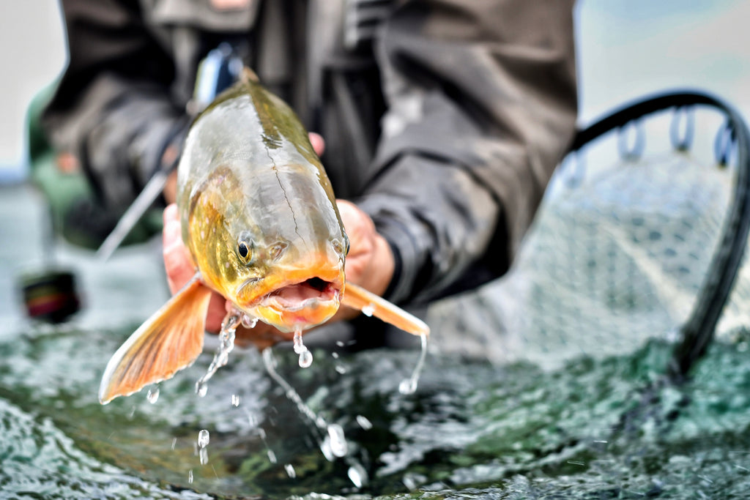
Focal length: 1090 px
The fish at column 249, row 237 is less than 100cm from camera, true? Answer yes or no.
yes
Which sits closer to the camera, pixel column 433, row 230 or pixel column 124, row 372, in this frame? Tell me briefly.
Closer: pixel column 124, row 372
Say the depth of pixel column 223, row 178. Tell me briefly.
The depth is 59.0cm.
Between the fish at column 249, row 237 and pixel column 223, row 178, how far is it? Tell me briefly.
Approximately 5.3cm.
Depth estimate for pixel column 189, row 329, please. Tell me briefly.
The depth is 61.5cm.
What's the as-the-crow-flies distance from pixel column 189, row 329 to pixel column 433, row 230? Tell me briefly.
It's about 24.7cm.
